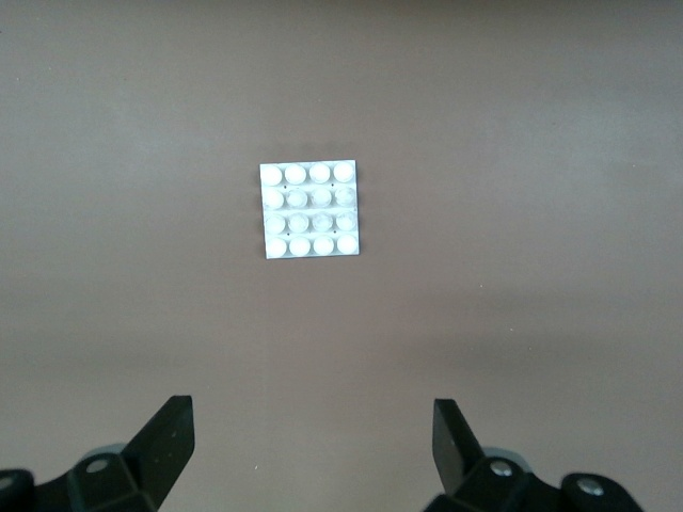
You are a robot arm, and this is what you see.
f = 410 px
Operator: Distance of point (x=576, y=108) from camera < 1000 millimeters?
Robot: Yep
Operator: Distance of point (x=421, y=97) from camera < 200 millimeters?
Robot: Nope
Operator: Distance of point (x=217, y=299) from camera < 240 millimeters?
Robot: Nope
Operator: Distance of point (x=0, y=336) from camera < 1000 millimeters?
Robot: Yep
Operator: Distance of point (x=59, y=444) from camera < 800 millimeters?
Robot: Yep
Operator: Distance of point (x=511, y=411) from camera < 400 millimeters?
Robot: Nope
